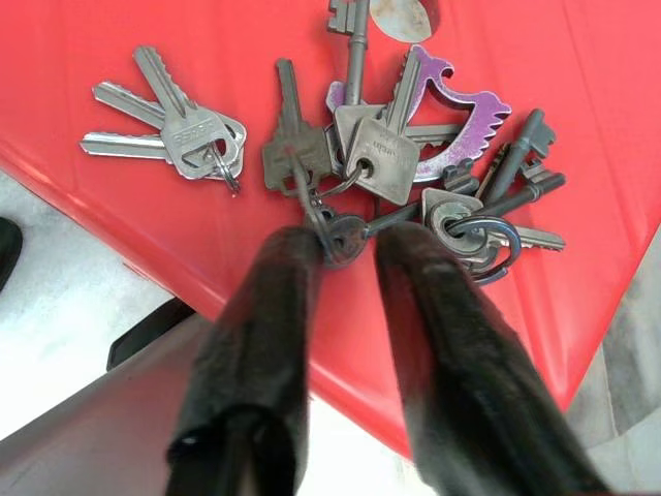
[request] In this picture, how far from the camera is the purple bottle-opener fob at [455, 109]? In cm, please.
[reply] About 15.1 cm
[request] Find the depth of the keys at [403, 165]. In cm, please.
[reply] About 13.1 cm
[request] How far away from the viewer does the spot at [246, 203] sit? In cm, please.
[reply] About 12.6 cm
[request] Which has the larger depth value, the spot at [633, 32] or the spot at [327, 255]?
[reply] The spot at [633, 32]
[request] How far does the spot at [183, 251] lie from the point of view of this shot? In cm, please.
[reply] About 11.9 cm
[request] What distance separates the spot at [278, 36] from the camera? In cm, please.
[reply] About 14.0 cm
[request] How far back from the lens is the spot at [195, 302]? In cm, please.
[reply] About 11.9 cm
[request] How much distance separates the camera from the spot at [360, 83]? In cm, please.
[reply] About 13.6 cm
